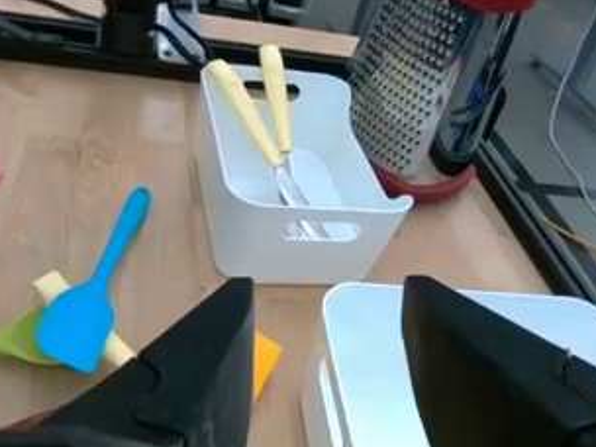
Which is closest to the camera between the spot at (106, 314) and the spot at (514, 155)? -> the spot at (106, 314)
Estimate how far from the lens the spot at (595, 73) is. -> around 373.4 centimeters
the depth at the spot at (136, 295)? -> around 43.5 centimeters
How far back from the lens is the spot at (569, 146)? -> around 291.2 centimeters
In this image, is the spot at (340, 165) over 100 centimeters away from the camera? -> no
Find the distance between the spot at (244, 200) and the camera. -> around 41.2 centimeters
